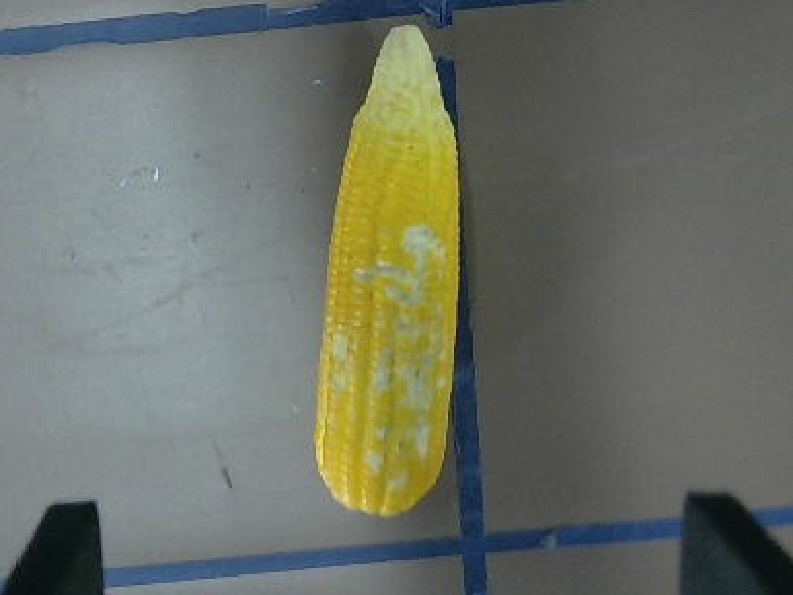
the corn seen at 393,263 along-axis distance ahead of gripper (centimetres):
18
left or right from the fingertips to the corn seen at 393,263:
right
